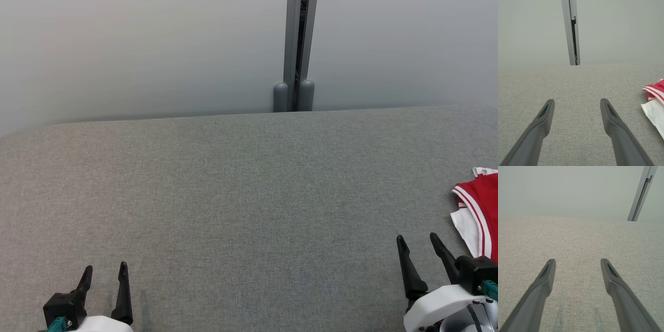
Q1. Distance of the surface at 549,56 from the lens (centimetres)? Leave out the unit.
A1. 71.0

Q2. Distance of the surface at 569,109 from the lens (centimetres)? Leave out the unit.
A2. 22.1

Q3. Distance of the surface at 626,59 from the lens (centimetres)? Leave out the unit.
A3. 70.9

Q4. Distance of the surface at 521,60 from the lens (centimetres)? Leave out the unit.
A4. 72.2

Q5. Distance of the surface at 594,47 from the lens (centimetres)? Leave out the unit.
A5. 68.4

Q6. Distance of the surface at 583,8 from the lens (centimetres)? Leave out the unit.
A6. 58.9

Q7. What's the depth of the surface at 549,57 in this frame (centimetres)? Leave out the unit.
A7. 71.3

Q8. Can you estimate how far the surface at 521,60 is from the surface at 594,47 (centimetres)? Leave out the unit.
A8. 45.9

